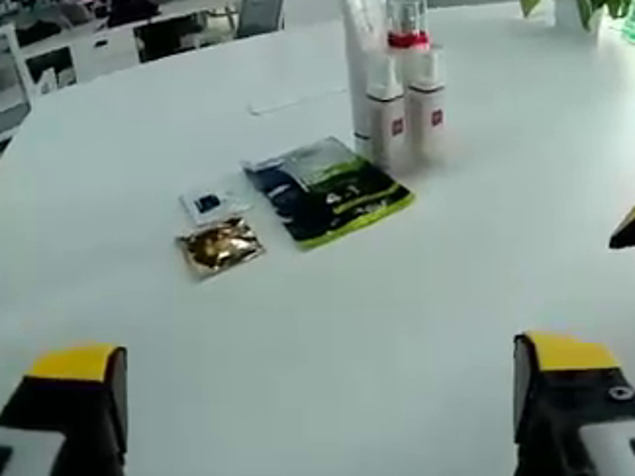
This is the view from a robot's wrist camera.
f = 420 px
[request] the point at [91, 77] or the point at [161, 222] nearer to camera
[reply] point at [161, 222]
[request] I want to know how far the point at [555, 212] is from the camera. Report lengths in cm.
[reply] 32.4
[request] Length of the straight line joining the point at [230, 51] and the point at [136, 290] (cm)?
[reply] 79.0
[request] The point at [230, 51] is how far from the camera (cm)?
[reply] 91.9
